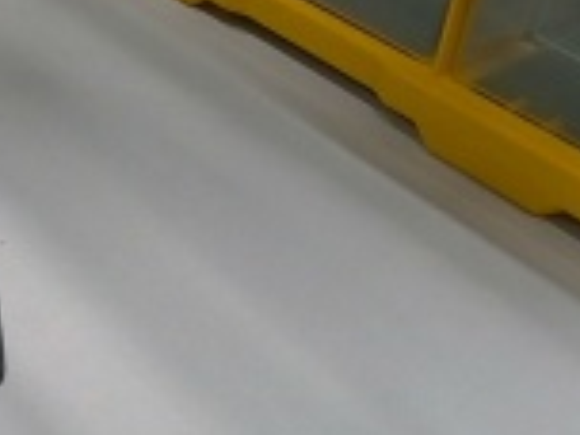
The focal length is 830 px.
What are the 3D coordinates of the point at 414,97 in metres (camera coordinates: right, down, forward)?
(0.046, -0.045, 0.305)

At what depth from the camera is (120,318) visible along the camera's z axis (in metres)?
0.22

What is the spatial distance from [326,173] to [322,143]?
19 millimetres

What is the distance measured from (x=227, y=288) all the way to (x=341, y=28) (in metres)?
0.14

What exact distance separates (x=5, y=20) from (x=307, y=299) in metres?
0.20

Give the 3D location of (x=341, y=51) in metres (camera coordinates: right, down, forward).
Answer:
(0.021, -0.066, 0.327)

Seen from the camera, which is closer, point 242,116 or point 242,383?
point 242,383

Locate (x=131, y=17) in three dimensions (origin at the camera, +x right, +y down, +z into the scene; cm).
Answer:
(-7.0, -8.9, 36.7)

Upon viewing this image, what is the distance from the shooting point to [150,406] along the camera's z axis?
200mm

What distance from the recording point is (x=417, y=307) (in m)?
0.24

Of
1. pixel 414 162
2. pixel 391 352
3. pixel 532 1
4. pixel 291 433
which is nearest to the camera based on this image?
pixel 291 433

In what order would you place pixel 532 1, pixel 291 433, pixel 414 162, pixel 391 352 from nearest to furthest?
1. pixel 291 433
2. pixel 391 352
3. pixel 532 1
4. pixel 414 162

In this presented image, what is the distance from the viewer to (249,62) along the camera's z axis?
34.8 centimetres

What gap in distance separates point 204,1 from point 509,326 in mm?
224

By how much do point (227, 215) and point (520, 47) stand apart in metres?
0.12

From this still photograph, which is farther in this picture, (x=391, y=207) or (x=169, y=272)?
(x=391, y=207)

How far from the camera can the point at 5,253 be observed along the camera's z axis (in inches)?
9.22

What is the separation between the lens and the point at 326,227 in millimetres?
265

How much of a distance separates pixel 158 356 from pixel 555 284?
0.415 feet

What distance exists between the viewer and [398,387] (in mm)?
216

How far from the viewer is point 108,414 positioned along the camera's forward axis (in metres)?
0.20

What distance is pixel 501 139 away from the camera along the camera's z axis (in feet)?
0.93

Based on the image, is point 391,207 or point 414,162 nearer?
point 391,207
